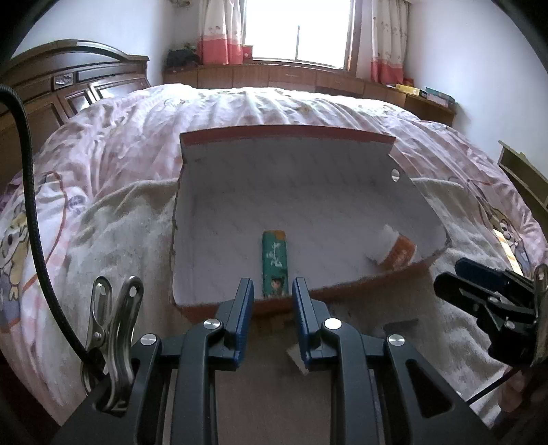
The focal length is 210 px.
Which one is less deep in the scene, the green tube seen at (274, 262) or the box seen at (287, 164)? Weighing the green tube seen at (274, 262) against the box seen at (287, 164) for camera distance, the nearer is the green tube.
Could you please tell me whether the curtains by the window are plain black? No, they are white and reddish-pink.
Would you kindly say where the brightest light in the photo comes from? The window at the back.
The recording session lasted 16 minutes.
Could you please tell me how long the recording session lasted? The recording session lasted 16 minutes.
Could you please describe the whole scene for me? An open box with a pale interior and reddish-brown edges rests on a bed, holding a dark green item and a whitish item with a brown part. The bed has patterned pink and white bedding and a grey fuzzy cover, with a curtained window behind it. Black gripper fingers reach in from the bottom of the view, and a black jointed device is at the right.
